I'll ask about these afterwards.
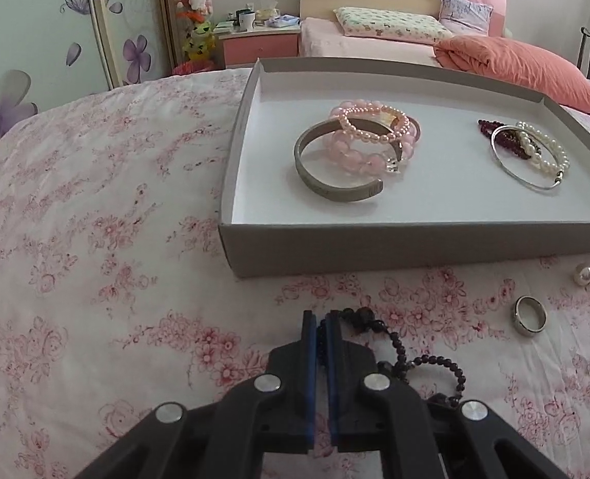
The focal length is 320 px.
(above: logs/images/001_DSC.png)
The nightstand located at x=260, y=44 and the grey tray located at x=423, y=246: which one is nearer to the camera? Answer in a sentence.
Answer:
Comparing the nightstand located at x=260, y=44 and the grey tray located at x=423, y=246, the smaller distance from the camera belongs to the grey tray.
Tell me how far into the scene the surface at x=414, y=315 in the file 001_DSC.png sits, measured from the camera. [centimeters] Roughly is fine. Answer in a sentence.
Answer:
The distance between the lens and the surface at x=414, y=315 in the file 001_DSC.png is 13 cm.
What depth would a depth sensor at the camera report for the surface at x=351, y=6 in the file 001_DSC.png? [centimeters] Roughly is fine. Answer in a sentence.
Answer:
The surface at x=351, y=6 in the file 001_DSC.png lies at roughly 158 cm from the camera.
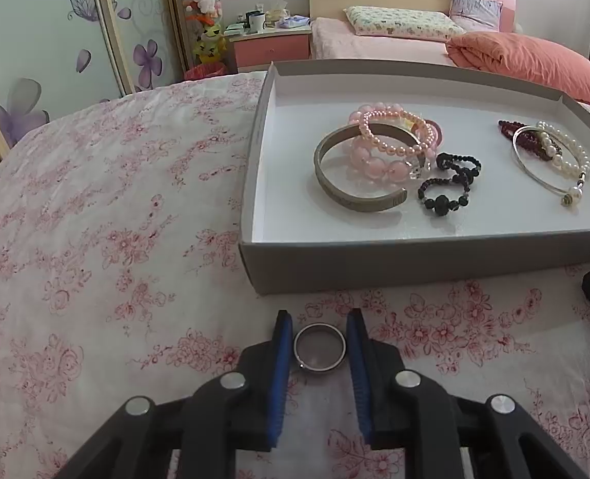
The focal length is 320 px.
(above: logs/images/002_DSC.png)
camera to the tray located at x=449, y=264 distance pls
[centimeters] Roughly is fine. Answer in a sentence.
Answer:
From where the picture was taken, the tray located at x=449, y=264 is about 12 cm away.
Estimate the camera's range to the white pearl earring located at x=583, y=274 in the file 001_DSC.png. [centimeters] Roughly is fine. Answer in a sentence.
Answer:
The distance between the camera and the white pearl earring located at x=583, y=274 in the file 001_DSC.png comes out to 13 cm.
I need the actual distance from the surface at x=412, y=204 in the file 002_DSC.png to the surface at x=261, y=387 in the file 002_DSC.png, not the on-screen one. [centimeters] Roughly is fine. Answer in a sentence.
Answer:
The surface at x=412, y=204 in the file 002_DSC.png and the surface at x=261, y=387 in the file 002_DSC.png sit about 13 cm from each other.
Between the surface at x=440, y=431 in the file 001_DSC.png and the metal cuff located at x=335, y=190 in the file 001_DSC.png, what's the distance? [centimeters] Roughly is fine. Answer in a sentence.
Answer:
The actual distance between the surface at x=440, y=431 in the file 001_DSC.png and the metal cuff located at x=335, y=190 in the file 001_DSC.png is close to 13 cm.
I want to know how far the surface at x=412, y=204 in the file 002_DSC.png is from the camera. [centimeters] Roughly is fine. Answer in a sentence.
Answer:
From the look of it, the surface at x=412, y=204 in the file 002_DSC.png is 17 cm from the camera.
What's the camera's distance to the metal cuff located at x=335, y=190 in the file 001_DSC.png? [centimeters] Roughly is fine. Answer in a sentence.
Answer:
The camera is separated from the metal cuff located at x=335, y=190 in the file 001_DSC.png by 17 cm.
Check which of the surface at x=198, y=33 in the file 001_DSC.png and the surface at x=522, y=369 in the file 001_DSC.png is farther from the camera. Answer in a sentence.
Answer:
For the surface at x=198, y=33 in the file 001_DSC.png versus the surface at x=522, y=369 in the file 001_DSC.png, the deeper object is the surface at x=198, y=33 in the file 001_DSC.png.
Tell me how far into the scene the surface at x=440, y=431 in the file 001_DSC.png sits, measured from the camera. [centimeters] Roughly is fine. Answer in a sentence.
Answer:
From the look of it, the surface at x=440, y=431 in the file 001_DSC.png is 6 cm from the camera.
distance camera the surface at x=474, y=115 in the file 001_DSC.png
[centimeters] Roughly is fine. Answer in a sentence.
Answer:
From where the picture was taken, the surface at x=474, y=115 in the file 001_DSC.png is about 25 cm away.
